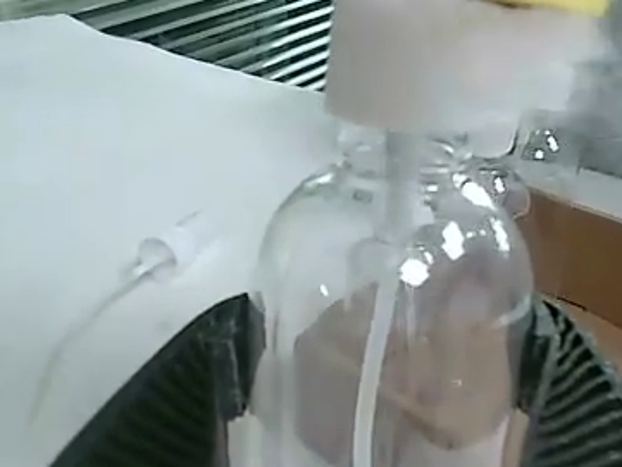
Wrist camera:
The camera sees the spot at pixel 603,180 at a depth of 46.8 centimeters.
In this photo, of the spot at pixel 204,107 and the spot at pixel 207,195, the more distant one is the spot at pixel 204,107.
The depth of the spot at pixel 145,116 exceeds that of the spot at pixel 317,386 by 42.5 centimeters.
Of the spot at pixel 167,95 and the spot at pixel 572,242, the lower depth value goes to the spot at pixel 572,242.
The spot at pixel 572,242 and the spot at pixel 207,195 are 21.2 centimeters apart.
A straight line from the spot at pixel 317,386 to the spot at pixel 204,107 would be 45.8 centimeters long.
Going straight from the spot at pixel 167,95 to the spot at pixel 145,116 covers 3.8 centimeters.
